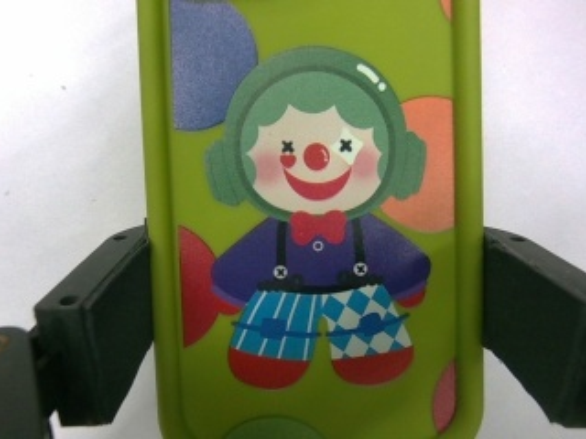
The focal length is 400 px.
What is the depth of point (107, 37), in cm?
14.7
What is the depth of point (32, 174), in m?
0.13
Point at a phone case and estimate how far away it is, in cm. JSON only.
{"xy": [310, 96], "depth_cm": 8.0}
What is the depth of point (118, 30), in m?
0.15
